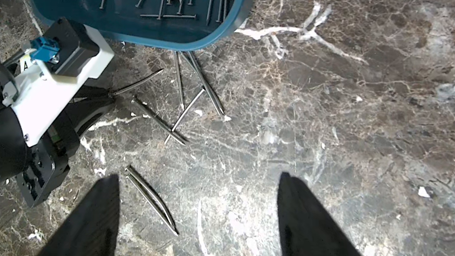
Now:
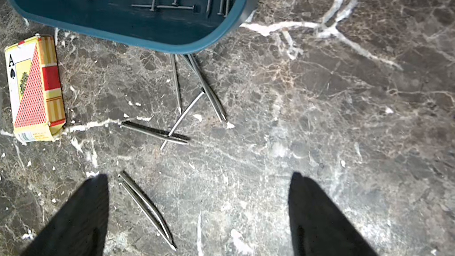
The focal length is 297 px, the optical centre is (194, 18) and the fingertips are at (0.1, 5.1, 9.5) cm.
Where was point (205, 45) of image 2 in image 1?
[205, 44]
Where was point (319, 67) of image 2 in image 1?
[302, 65]
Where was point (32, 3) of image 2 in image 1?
[53, 11]
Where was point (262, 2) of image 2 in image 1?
[254, 11]
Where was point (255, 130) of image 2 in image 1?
[248, 121]
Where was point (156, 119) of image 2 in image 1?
[161, 116]
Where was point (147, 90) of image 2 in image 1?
[153, 90]
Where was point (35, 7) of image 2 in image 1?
[55, 15]
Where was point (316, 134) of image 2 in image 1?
[300, 122]
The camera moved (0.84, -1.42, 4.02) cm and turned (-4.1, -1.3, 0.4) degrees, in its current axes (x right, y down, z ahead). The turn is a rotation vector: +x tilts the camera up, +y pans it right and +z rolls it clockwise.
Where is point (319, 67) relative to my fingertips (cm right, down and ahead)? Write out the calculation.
Match in image 1: (302, 65)
Lens distortion: small
Without the rotation = (302, 65) rotated by (4.1, 1.3, -0.4) degrees = (309, 43)
Parallax in y = 43 − 67 = -24 px
Pixels from centre = 43 − 18 = 25 px
Depth = (focal length × move down − pixels from centre × move ahead) ÷ parallax = (297 × (-1.42) − 25 × 4.02) ÷ (-24) = (-421.74 − 100.5) ÷ (-24) = -522.24 ÷ (-24) = 21.8 cm
Right of the camera ≈ 9.2 cm
Down from the camera ≈ 3.3 cm
Offset = (right, down, depth) − fingertips = (9.2, 3.3, 21.8) − (0.1, 5.1, 9.5) = (9.1, -1.8, 12.3) cm
Between the fingers? no
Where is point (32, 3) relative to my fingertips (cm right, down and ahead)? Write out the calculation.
Match in image 1: (53, 11)
Lens distortion: small
Without the rotation = (53, 11) rotated by (4.1, 1.3, -0.4) degrees = (60, -9)
Parallax in x = 60 − 32 = 28 px
Pixels from centre = 60 − 194 = -134 px
Depth = (focal length × move right − pixels from centre × move ahead) ÷ parallax = (297 × 0.84 − (-134) × 4.02) ÷ 28 = (249.48 − (-538.68)) ÷ 28 = 788.16 ÷ 28 = 28.1 cm
Right of the camera = (x − centre x) × depth ÷ focal length = (32 − 194) × 28.1 ÷ 297 = -15.3 cm
Down from the camera = (y − centre y) × depth ÷ focal length = (3 − 18) × 28.1 ÷ 297 = -1.4 cm
Offset = (right, down, depth) − fingertips = (-15.3, -1.4, 28.1) − (0.1, 5.1, 9.5) = (-15.4, -6.5, 18.6) cm
Between the fingers? no
